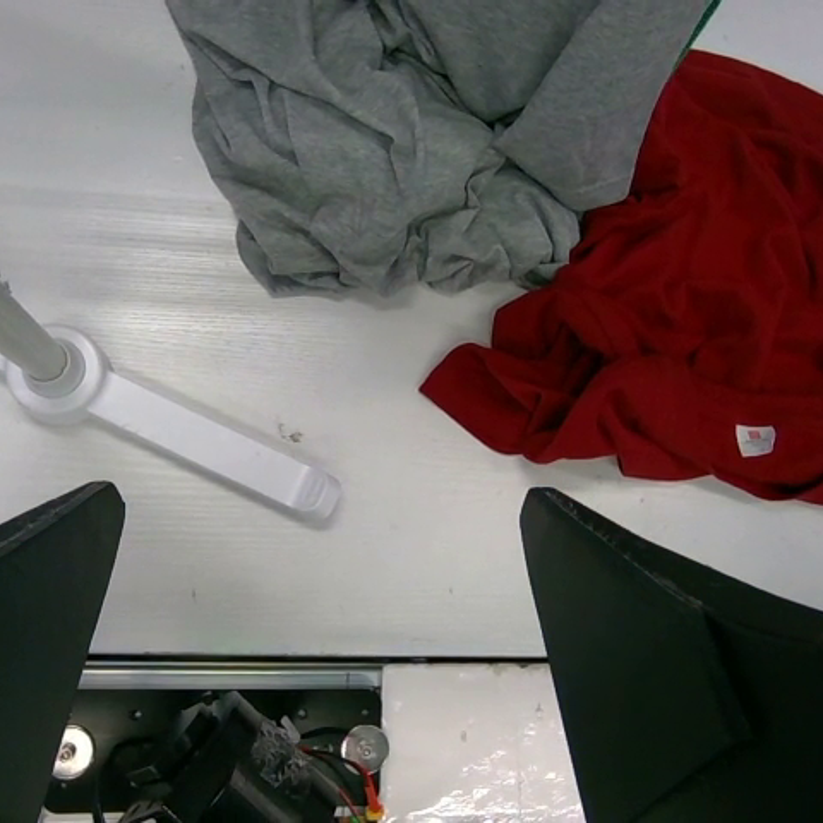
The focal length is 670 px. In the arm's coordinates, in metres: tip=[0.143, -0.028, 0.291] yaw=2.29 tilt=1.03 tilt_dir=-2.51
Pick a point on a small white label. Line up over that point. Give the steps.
Small white label: at (755, 438)
Going straight down, the gripper lands at: (269, 512)
Gap right in the image: about 0.323 m
Gap up in the image: about 0.050 m
Image right, in the arm's axes = (cos(yaw), sin(yaw)) = (cos(2.29), sin(2.29)) = (-0.659, 0.752)
Image up, in the arm's axes = (-sin(yaw), cos(yaw)) = (-0.752, -0.659)
Move = gap right * image right + gap up * image up = 0.323 * (-0.659, 0.752) + 0.050 * (-0.752, -0.659) = (-0.250, 0.210) m
Goal = tip + move = (0.143, -0.028) + (-0.250, 0.210) = (-0.107, 0.182) m
Length of the move = sqrt((-0.250)^2 + 0.210^2) = 0.326 m
Already lined up (within 0.02 m)? 0.326 >= 0.02, so no
